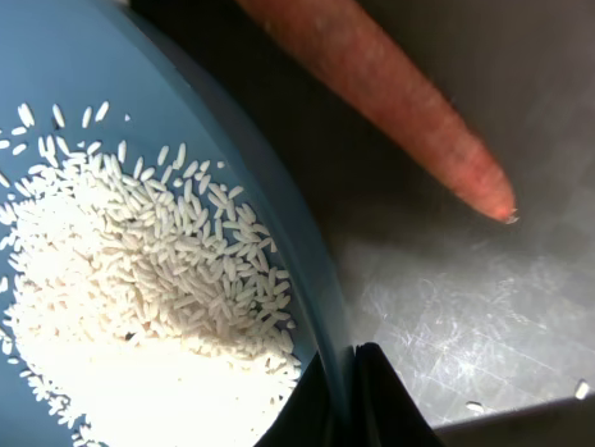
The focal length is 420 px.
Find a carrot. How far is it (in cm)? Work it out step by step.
Pixel: (311, 17)
Edge pixels: (361, 112), (408, 59)
Size in pixels = √((408 - 361)² + (112 - 59)²) = 71 px
Physical size ≈ 2.1 cm
Distance = focal length × physical size / size in pixels = 420 × 2.1 / 71 = 12.4 cm
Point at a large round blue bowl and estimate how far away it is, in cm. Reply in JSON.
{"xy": [41, 45], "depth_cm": 12.3}
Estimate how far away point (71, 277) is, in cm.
14.4
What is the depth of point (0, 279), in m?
0.153
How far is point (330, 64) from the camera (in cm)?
12.8
